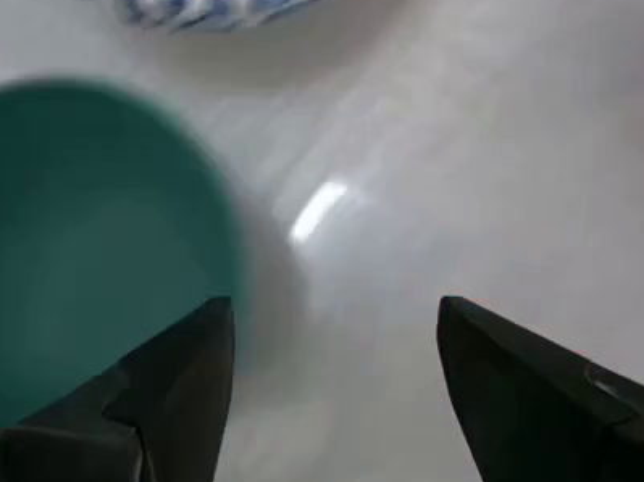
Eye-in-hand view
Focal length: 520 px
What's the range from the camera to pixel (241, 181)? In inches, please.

9.6 in

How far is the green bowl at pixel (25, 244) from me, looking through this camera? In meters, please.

0.240 m

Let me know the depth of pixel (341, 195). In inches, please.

9.5 in

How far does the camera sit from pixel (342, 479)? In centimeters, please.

22.2 cm

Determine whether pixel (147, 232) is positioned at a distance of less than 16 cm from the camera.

no

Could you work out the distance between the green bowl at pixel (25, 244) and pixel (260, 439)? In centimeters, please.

14.4 cm

